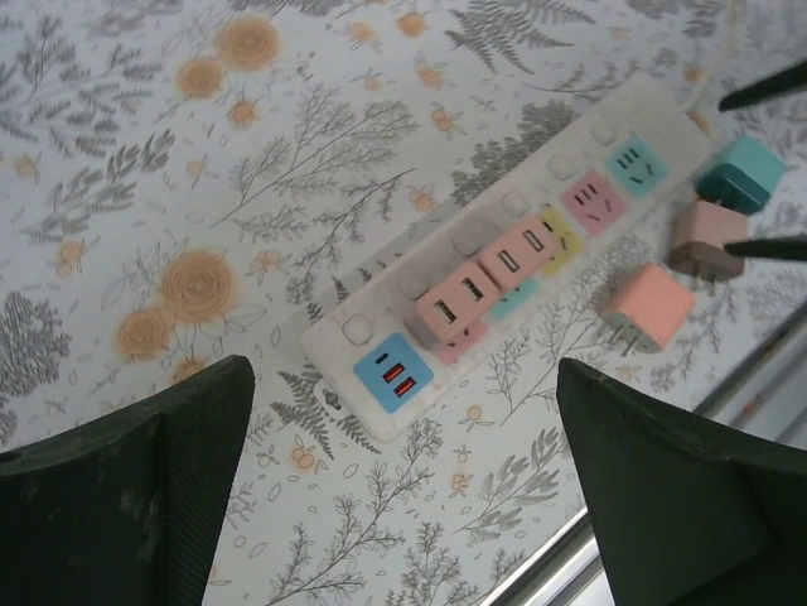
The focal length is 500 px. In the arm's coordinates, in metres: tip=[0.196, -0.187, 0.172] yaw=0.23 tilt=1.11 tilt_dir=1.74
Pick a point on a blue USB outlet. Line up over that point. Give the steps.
Blue USB outlet: at (394, 374)
Spot straight below the gripper: (375, 392)
Gap right in the image ≈ 0.011 m
Gap up in the image ≈ 0.011 m
Image right, in the arm's axes = (cos(yaw), sin(yaw)) = (cos(0.23), sin(0.23)) = (0.974, 0.228)
Image up, in the arm's axes = (-sin(yaw), cos(yaw)) = (-0.228, 0.974)
Move = gap right * image right + gap up * image up = 0.011 * (0.974, 0.228) + 0.011 * (-0.228, 0.974) = (0.008, 0.013) m
Goal = tip + move = (0.196, -0.187) + (0.008, 0.013) = (0.204, -0.174) m
Distance to move = sqrt(0.008^2 + 0.013^2) = 0.015 m
Lined up already (within 0.02 m)? 0.015 < 0.02, so yes
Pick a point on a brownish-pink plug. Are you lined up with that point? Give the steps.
Brownish-pink plug: at (706, 241)
Spot straight below the gripper: (375, 392)
Gap right in the image ≈ 0.218 m
Gap up in the image ≈ 0.102 m
Image right, in the arm's axes = (cos(yaw), sin(yaw)) = (cos(0.23), sin(0.23)) = (0.974, 0.228)
Image up, in the arm's axes = (-sin(yaw), cos(yaw)) = (-0.228, 0.974)
Move = gap right * image right + gap up * image up = 0.218 * (0.974, 0.228) + 0.102 * (-0.228, 0.974) = (0.189, 0.149) m
Goal = tip + move = (0.196, -0.187) + (0.189, 0.149) = (0.385, -0.038) m
Distance to move = sqrt(0.189^2 + 0.149^2) = 0.241 m
Lined up (within 0.02 m)? 0.241 >= 0.02, so no
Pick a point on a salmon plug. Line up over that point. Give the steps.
Salmon plug: at (650, 309)
Spot straight below the gripper: (375, 392)
Gap right in the image ≈ 0.172 m
Gap up in the image ≈ 0.054 m
Image right, in the arm's axes = (cos(yaw), sin(yaw)) = (cos(0.23), sin(0.23)) = (0.974, 0.228)
Image up, in the arm's axes = (-sin(yaw), cos(yaw)) = (-0.228, 0.974)
Move = gap right * image right + gap up * image up = 0.172 * (0.974, 0.228) + 0.054 * (-0.228, 0.974) = (0.155, 0.092) m
Goal = tip + move = (0.196, -0.187) + (0.155, 0.092) = (0.351, -0.095) m
Distance to move = sqrt(0.155^2 + 0.092^2) = 0.180 m
Lined up already (within 0.02 m)? 0.180 >= 0.02, so no
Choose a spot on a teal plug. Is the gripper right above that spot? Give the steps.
Teal plug: at (743, 174)
Spot straight below the gripper: (375, 392)
Gap right in the image ≈ 0.251 m
Gap up in the image ≈ 0.152 m
Image right, in the arm's axes = (cos(yaw), sin(yaw)) = (cos(0.23), sin(0.23)) = (0.974, 0.228)
Image up, in the arm's axes = (-sin(yaw), cos(yaw)) = (-0.228, 0.974)
Move = gap right * image right + gap up * image up = 0.251 * (0.974, 0.228) + 0.152 * (-0.228, 0.974) = (0.210, 0.205) m
Goal = tip + move = (0.196, -0.187) + (0.210, 0.205) = (0.406, 0.018) m
Distance to move = sqrt(0.210^2 + 0.205^2) = 0.293 m
Lined up (within 0.02 m)? 0.293 >= 0.02, so no
